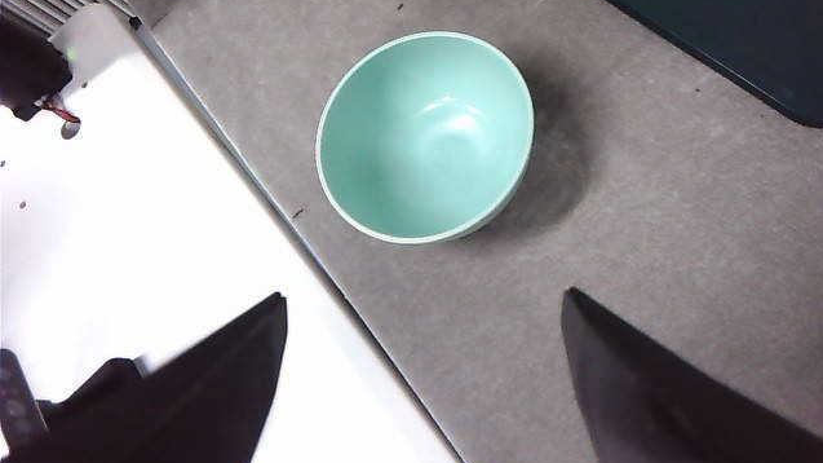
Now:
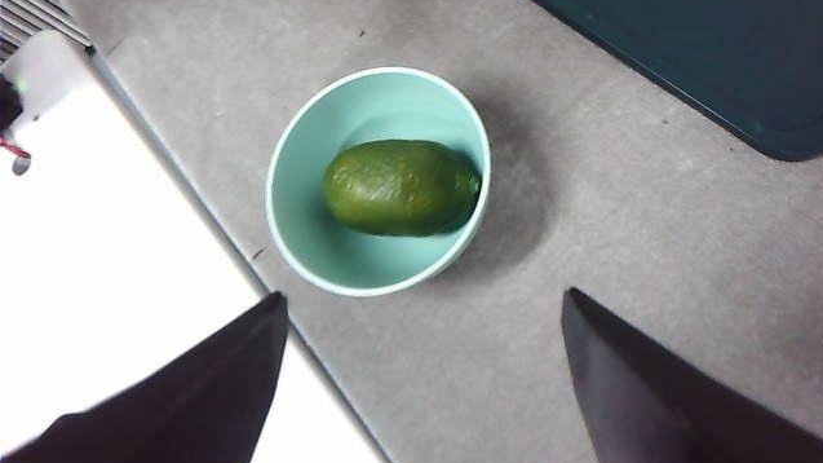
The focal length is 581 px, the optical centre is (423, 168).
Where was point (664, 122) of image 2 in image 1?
[697, 90]
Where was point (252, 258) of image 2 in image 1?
[292, 217]
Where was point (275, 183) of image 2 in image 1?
[323, 139]
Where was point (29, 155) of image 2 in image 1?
[78, 120]
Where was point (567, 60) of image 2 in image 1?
[602, 31]
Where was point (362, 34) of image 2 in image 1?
[400, 7]
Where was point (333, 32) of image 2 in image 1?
[373, 6]
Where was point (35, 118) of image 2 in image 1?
[84, 85]
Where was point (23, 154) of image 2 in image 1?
[72, 119]
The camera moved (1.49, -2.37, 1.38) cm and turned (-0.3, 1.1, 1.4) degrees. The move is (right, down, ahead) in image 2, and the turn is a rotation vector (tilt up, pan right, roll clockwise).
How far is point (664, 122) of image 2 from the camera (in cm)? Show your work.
In image 1: (697, 90)
Lens distortion: small
Corrected for the turn = (697, 90) rotated by (0.3, -1.1, -1.4) degrees = (682, 81)
Disparity in y = 81 - 122 = -41 px
Pixels from centre = 81 - 168 = -87 px
Depth = (focal length * move down - pixels from centre * move ahead) / disparity = (581 * (-2.37) - (-87) * 1.38) / (-41) = (-1376.97 - (-120.06)) / (-41) = -1256.91 / (-41) = 30.7 cm
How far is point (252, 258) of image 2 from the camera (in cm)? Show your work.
In image 1: (292, 217)
Lens distortion: small
Corrected for the turn = (292, 217) rotated by (0.3, -1.1, -1.4) degrees = (281, 217)
Disparity in y = 217 - 258 = -41 px
Pixels from centre = 217 - 168 = 49 px
Depth = (focal length * move down - pixels from centre * move ahead) / disparity = (581 * (-2.37) - 49 * 1.38) / (-41) = (-1376.97 - 67.62) / (-41) = -1444.59 / (-41) = 35.2 cm
